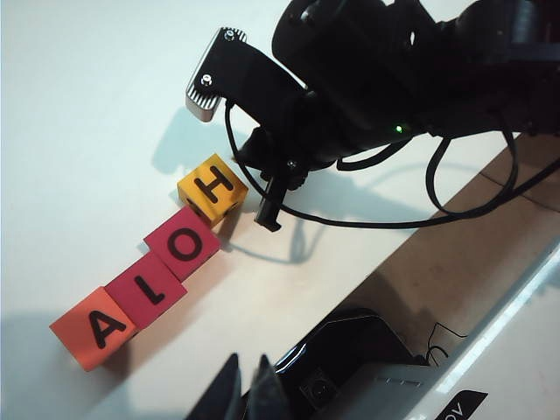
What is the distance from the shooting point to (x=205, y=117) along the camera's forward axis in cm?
30.8

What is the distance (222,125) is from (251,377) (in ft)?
0.918

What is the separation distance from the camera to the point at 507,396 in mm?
472

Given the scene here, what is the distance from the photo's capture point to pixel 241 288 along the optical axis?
0.427m

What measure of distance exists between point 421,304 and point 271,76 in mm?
1166

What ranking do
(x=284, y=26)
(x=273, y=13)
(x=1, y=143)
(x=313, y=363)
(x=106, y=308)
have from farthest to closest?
(x=313, y=363) > (x=273, y=13) > (x=1, y=143) > (x=106, y=308) > (x=284, y=26)

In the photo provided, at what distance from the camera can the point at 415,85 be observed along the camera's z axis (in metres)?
0.230

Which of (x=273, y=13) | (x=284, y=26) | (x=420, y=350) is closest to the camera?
(x=284, y=26)

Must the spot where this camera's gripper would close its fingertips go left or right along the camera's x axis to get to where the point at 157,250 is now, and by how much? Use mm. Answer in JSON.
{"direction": "left", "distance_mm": 111}

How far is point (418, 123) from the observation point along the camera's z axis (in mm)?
252

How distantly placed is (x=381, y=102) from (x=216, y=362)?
303 millimetres

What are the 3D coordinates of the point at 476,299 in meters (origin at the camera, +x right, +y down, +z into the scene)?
(0.635, 0.298, 1.341)

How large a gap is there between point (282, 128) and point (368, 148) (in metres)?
0.068

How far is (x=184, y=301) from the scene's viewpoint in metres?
0.412

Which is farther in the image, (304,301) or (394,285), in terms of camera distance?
(394,285)

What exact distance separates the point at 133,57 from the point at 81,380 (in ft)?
1.144

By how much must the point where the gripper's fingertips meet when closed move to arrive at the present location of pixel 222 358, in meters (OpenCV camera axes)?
(-0.057, 0.113, 0.313)

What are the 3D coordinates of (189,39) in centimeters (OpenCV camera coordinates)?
(-11.8, -20.7, 48.2)

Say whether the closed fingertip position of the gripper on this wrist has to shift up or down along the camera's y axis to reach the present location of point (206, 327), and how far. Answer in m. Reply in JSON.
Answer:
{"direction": "down", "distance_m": 0.083}

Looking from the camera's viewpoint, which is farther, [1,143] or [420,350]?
[420,350]

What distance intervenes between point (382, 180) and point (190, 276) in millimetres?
256

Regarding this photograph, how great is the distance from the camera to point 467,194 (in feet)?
4.673

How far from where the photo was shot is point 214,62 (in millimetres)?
292

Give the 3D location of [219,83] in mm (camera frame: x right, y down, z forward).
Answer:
(-50, -94, 293)

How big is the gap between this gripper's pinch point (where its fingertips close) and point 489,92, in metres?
0.196

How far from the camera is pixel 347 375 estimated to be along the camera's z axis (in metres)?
1.129

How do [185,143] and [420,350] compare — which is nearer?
[185,143]
